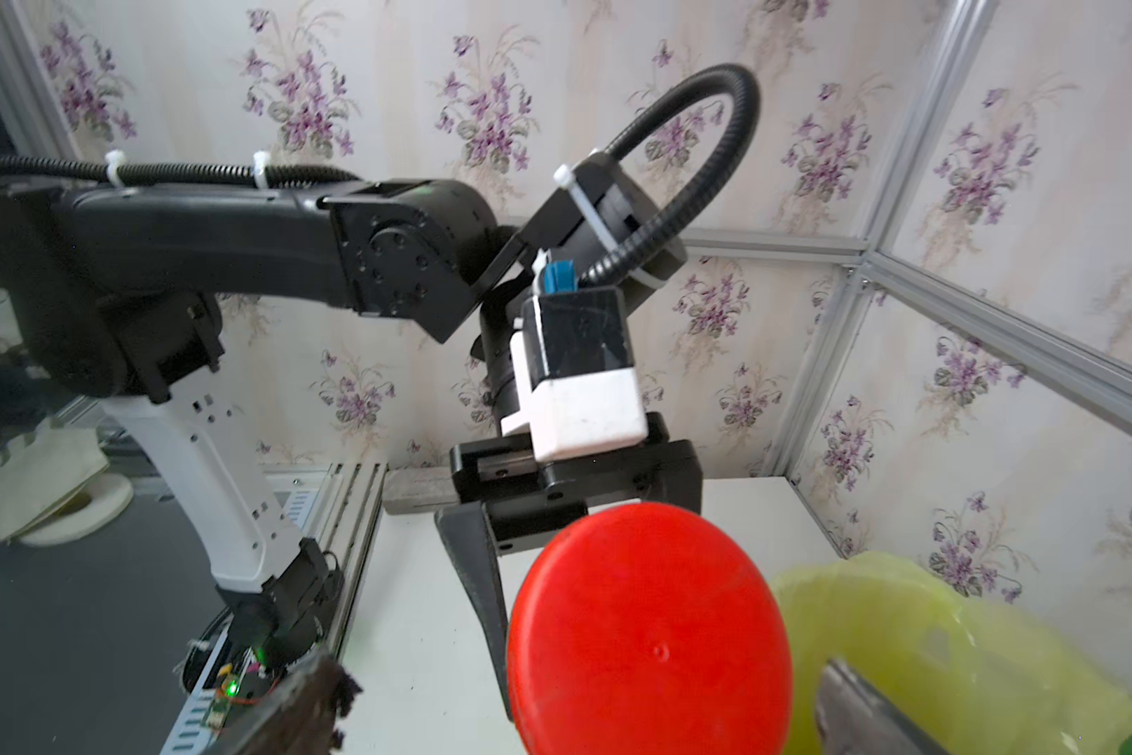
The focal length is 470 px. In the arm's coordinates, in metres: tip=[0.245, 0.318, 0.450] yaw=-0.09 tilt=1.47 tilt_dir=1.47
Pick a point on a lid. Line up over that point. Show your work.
Lid: pixel (647, 669)
Where the gripper would land: (563, 744)
Error right in the image ≈ 0.019 m
Error up in the image ≈ 0.013 m
Image right, in the arm's axes = (cos(yaw), sin(yaw)) = (cos(-0.09), sin(-0.09)) = (0.996, -0.090)
Image up, in the arm's axes = (-sin(yaw), cos(yaw)) = (0.090, 0.996)
Move = error right × image right + error up × image up = 0.019 × (0.996, -0.090) + 0.013 × (0.090, 0.996) = (0.020, 0.011) m
New position = tip + move = (0.245, 0.318) + (0.020, 0.011) = (0.265, 0.329) m
Length of the move = √(0.020² + 0.011²) = 0.023 m
Lined up before moving (within 0.02 m)? 0.023 ≥ 0.02, so no
